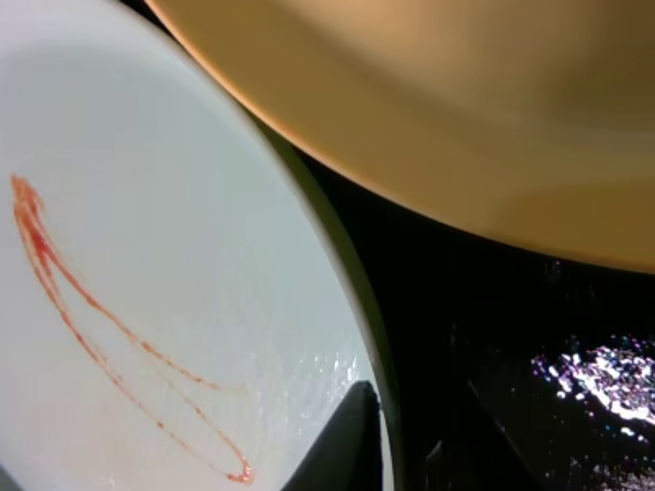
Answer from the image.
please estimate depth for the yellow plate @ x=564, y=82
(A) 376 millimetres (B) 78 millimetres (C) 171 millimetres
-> (B)
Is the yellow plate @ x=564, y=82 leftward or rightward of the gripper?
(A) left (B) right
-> (B)
